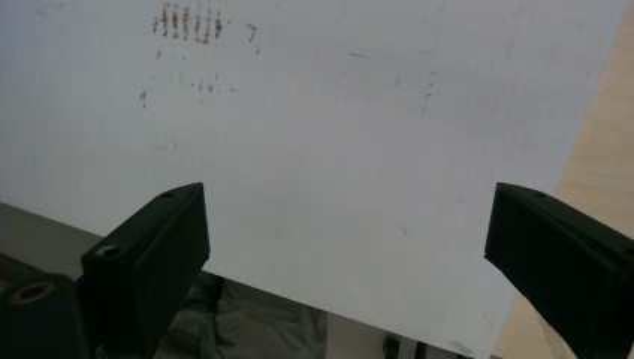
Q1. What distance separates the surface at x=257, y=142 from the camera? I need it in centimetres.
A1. 30.5 centimetres

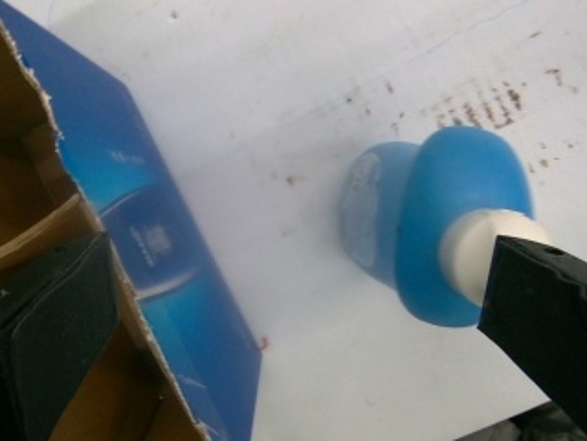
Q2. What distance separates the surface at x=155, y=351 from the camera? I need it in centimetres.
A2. 15.9 centimetres

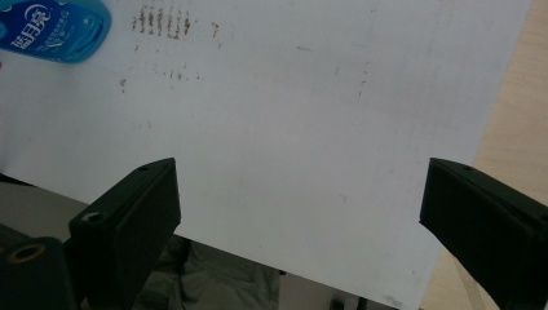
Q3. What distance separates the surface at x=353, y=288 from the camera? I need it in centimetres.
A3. 30.0 centimetres

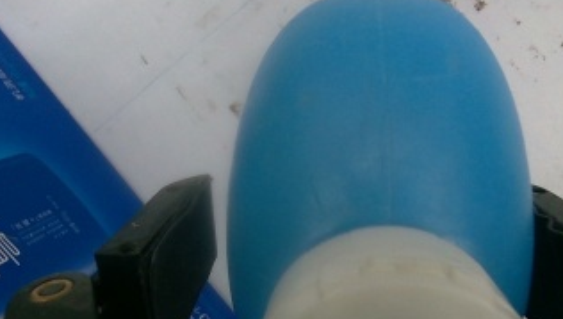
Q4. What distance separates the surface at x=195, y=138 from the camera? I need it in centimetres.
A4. 23.3 centimetres

